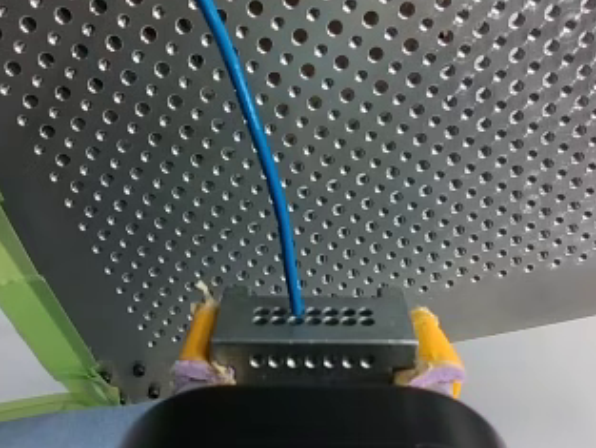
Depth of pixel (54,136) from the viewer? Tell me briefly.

Pixel (54,136) lies at roughly 13.8 inches from the camera.

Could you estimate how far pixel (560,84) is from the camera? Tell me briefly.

Pixel (560,84) lies at roughly 13.6 inches from the camera.

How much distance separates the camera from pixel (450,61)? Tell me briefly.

The distance between the lens and pixel (450,61) is 13.2 inches.

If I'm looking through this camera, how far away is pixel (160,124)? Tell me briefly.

The z-distance from the camera to pixel (160,124) is 13.8 inches.

